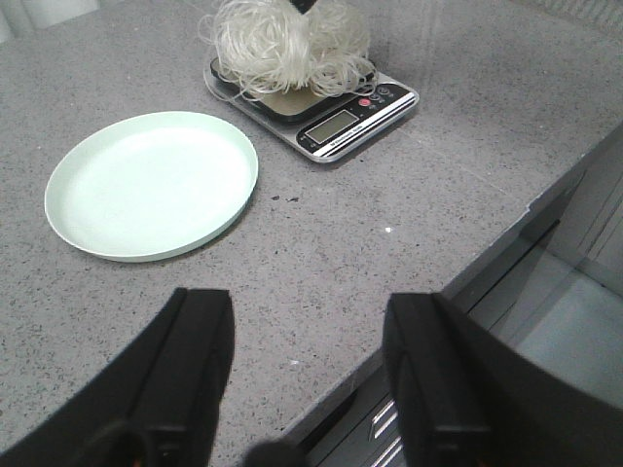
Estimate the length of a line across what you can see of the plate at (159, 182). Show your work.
True size ≈ 18.1 cm
Edge pixels: (46, 213), (257, 160)
Apparent size = √((257 − 46)² + (213 − 160)²) = 218 px
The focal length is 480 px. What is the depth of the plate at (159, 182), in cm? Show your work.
Distance from the camera = focal length × true size ÷ apparent size = 480 × 18.1 ÷ 218 = 39.9 cm
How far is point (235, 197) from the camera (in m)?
0.42
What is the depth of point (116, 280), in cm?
37.4
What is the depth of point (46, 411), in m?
0.31
